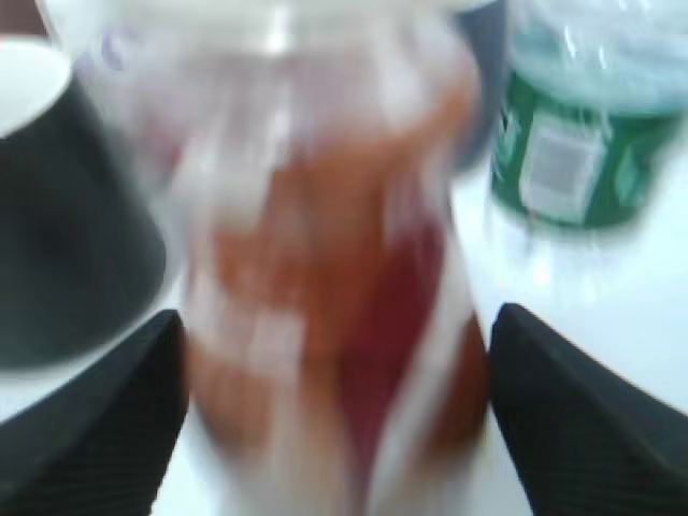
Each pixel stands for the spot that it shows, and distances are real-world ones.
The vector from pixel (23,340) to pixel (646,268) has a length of 22.6 cm.
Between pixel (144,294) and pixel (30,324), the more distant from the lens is pixel (144,294).
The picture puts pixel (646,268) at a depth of 20.8 cm.
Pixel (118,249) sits 18.1 cm from the camera.
